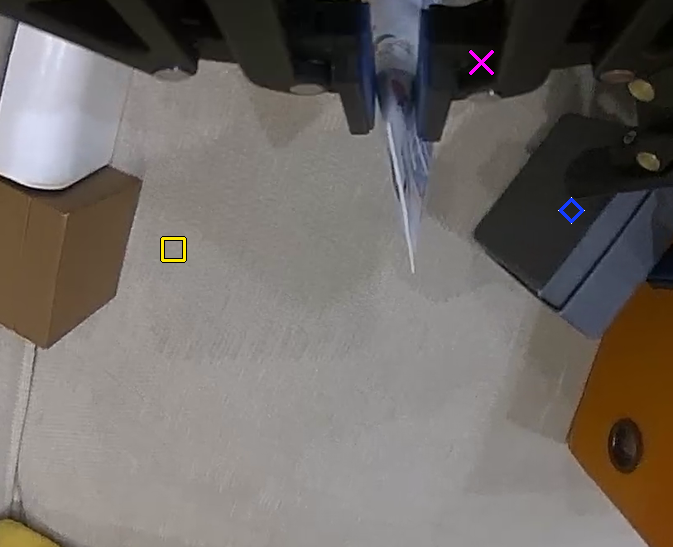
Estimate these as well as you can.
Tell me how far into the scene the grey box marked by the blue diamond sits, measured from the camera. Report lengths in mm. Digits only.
218
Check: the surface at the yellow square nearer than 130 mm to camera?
No.
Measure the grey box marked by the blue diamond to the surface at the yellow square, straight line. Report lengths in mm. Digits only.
164
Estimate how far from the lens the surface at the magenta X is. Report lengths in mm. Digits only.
92
